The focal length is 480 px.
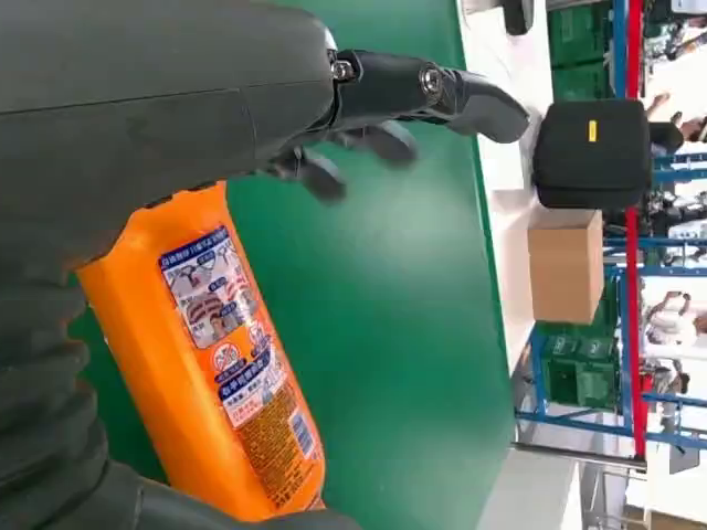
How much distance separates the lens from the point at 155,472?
0.279 meters

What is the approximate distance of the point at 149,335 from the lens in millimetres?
234

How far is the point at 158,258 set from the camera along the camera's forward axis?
0.233 m

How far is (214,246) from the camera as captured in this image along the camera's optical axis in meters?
0.256

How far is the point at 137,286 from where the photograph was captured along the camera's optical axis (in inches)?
9.06

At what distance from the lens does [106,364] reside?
0.845 ft

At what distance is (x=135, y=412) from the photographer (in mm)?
270

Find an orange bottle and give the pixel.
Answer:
[213,366]

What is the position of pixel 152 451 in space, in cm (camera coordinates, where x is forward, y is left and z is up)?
(27.8, 11.2, -10.5)

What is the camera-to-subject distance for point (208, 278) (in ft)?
0.820
